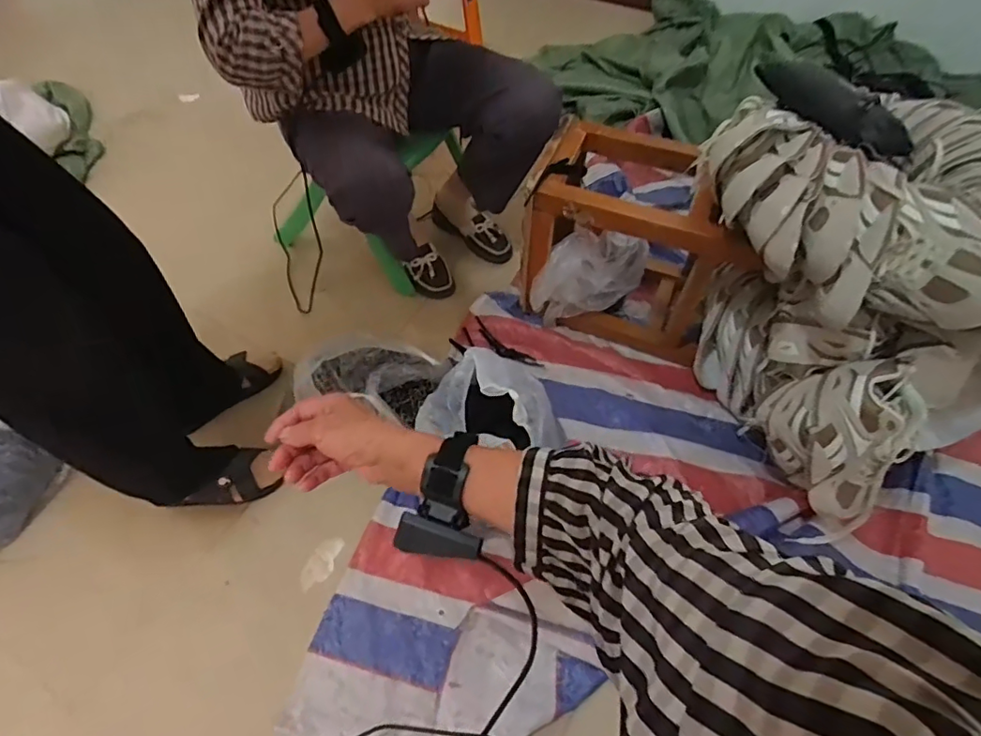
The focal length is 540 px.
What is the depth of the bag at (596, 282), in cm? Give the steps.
Endpoints: (543, 321), (646, 240)
Actual size ~ 24.5 cm
Size in pixels = sqrt((646 - 543)**2 + (321 - 240)**2) = 131 px
Distance = focal length * actual size / size in pixels = 540 * 24.5 / 131 = 101.0 cm
